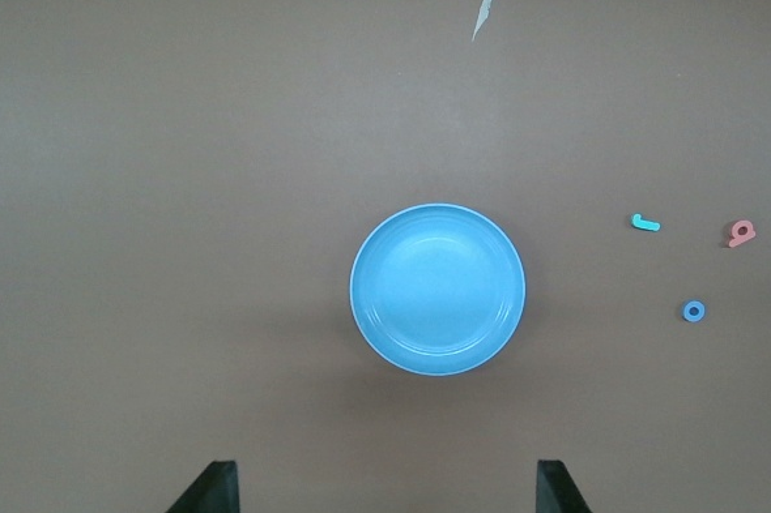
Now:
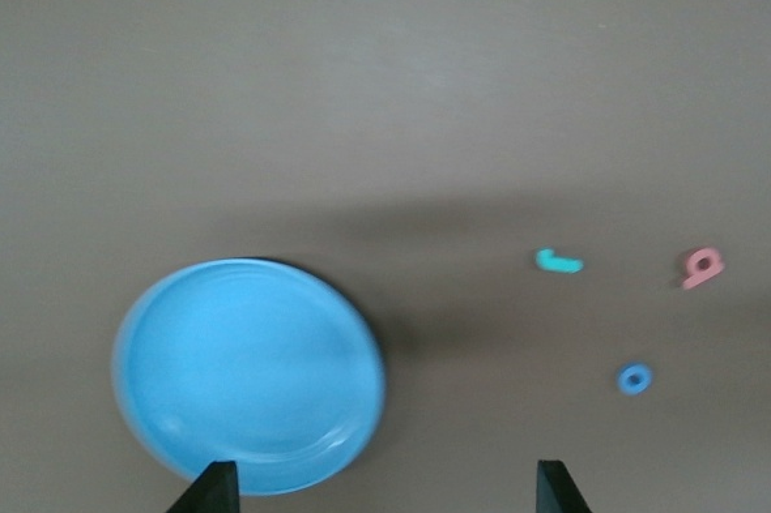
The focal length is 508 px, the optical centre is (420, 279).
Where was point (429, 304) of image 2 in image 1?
[556, 247]
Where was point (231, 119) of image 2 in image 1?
[443, 116]
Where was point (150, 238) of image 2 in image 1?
[378, 189]
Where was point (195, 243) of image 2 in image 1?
[407, 194]
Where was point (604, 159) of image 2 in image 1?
[677, 157]
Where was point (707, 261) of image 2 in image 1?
[745, 229]
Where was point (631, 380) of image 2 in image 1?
[692, 311]
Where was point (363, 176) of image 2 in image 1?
[522, 158]
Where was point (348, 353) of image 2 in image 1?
[500, 275]
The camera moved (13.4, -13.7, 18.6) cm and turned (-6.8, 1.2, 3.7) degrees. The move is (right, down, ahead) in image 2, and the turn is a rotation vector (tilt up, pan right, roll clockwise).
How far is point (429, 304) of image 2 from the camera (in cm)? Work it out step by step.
Match in image 1: (556, 247)
Lens distortion: small
Corrected for the turn = (556, 247) rotated by (6.8, -1.2, -3.7) degrees = (542, 178)
Parallax in y = 178 - 304 = -126 px
Pixels from centre = 178 - 279 = -101 px
Depth = (focal length * move down - pixels from centre * move ahead) / parallax = (508 * (-13.7) - (-101) * 18.6) / (-126) = (-6959.6 - (-1878.6)) / (-126) = -5081 / (-126) = 40.3 cm
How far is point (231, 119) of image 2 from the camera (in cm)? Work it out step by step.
Match in image 1: (443, 116)
Lens distortion: small
Corrected for the turn = (443, 116) rotated by (6.8, -1.2, -3.7) degrees = (420, 46)
Parallax in x = 420 - 231 = 189 px
Pixels from centre = 420 - 420 = 0 px
Depth = (focal length * move right - pixels from centre * move ahead) / parallax = (508 * 13.4 - 0 * 18.6) / 189 = (6807.2 - 0) / 189 = 6807.2 / 189 = 36.0 cm
